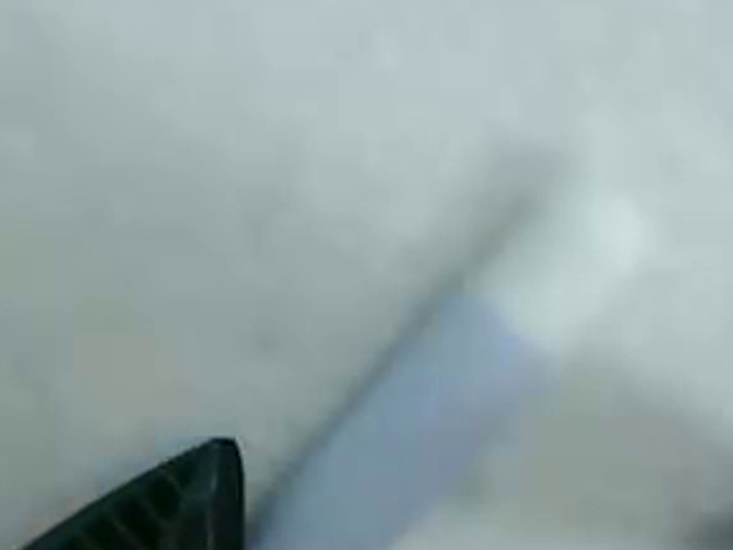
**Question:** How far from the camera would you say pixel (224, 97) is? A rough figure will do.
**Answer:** 13 cm.

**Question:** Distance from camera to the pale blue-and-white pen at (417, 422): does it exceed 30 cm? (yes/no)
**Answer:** No.

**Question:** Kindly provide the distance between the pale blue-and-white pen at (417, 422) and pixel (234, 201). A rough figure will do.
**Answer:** 3 cm.

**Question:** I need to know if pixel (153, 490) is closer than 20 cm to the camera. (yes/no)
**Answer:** Yes.

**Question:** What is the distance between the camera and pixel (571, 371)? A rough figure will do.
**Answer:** 14 cm.

